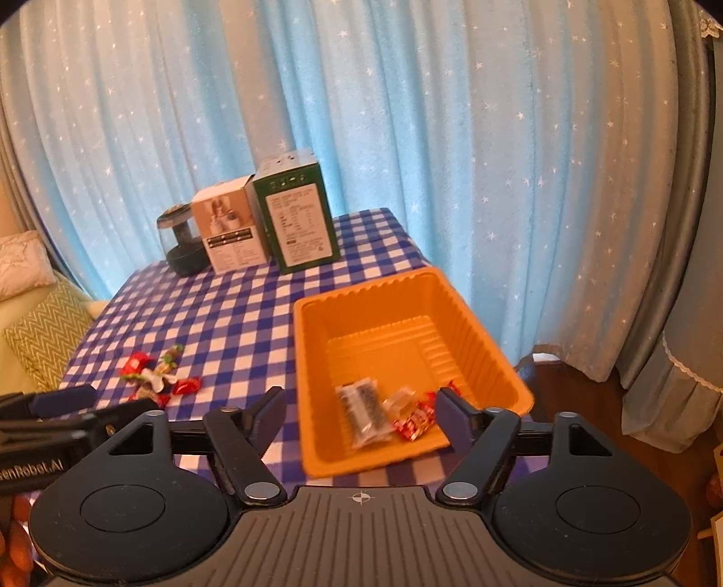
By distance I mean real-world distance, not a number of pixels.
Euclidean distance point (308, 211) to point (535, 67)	68.7 cm
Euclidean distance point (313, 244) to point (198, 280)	30.9 cm
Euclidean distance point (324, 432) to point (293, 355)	18.1 cm
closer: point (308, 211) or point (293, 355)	Point (293, 355)
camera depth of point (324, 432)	32.4 cm
